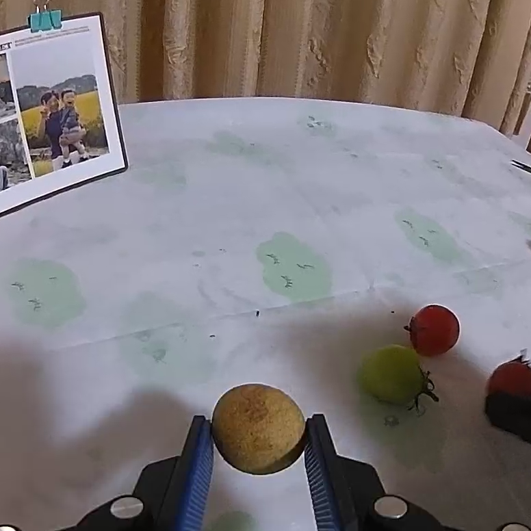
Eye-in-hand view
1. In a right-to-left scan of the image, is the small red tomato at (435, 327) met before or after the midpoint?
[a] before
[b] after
[a] before
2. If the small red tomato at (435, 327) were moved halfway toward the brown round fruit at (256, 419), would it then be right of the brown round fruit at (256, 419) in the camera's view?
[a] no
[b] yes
[b] yes
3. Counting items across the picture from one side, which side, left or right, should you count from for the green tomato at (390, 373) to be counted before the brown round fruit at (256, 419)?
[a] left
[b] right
[b] right
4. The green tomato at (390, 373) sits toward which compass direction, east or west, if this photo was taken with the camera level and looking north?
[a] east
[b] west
[a] east
